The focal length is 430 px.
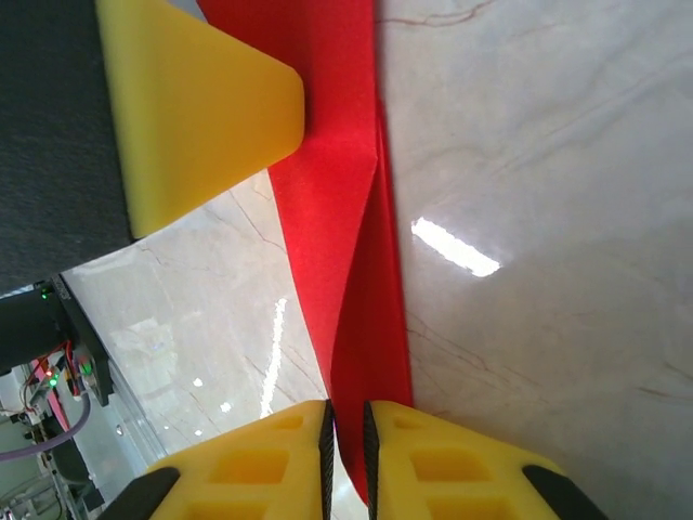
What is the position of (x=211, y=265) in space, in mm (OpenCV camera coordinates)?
(-44, 1, 145)

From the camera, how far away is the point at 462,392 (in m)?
0.079

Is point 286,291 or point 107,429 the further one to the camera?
point 107,429

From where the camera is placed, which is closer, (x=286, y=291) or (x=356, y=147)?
(x=356, y=147)

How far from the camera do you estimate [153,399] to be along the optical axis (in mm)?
264

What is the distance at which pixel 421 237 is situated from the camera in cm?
7.6

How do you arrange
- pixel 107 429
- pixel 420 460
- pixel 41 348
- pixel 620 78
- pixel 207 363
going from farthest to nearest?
pixel 107 429 → pixel 41 348 → pixel 207 363 → pixel 420 460 → pixel 620 78

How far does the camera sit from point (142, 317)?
22.8 cm

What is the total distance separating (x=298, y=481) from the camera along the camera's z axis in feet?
0.196

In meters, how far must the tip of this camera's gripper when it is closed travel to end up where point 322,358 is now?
0.017

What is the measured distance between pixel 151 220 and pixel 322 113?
1.49 inches

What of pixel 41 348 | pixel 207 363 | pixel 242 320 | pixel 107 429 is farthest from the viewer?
pixel 107 429

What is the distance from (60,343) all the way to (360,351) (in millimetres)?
394

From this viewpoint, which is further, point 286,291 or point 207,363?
point 207,363

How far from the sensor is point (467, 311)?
7.4 centimetres

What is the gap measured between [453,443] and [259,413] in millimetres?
97

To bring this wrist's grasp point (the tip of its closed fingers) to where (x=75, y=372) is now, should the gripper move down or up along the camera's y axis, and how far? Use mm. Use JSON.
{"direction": "down", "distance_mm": 67}

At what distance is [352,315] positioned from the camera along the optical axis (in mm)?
89

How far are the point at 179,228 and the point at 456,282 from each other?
0.117m

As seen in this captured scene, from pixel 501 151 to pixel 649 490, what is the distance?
0.052 meters

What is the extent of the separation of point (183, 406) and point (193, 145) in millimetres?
189

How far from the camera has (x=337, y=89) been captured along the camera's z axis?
0.256 feet

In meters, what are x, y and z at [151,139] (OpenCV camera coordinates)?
(-0.027, -0.017, 0.060)

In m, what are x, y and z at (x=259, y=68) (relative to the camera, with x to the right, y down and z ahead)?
(-0.014, -0.033, 0.072)

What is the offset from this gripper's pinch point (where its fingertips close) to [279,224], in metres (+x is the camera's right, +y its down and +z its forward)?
(-0.017, -0.044, 0.015)

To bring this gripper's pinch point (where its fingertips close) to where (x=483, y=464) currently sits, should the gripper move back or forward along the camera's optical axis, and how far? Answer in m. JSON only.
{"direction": "back", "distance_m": 0.029}

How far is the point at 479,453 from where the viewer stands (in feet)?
0.219
